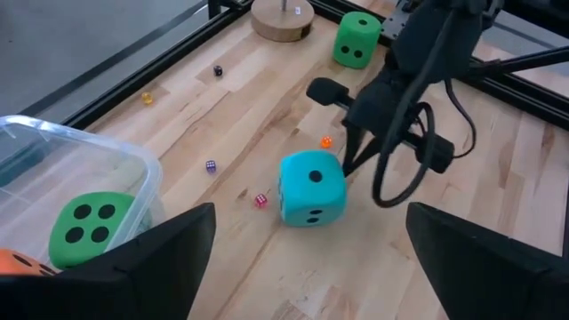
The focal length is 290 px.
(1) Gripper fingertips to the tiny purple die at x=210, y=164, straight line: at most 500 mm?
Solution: yes
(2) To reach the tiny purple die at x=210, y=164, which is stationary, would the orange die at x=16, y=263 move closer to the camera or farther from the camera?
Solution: farther
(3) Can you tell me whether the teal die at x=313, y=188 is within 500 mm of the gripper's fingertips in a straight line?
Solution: yes
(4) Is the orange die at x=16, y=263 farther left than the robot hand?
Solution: yes
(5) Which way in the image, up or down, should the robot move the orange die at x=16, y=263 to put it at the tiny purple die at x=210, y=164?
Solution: up
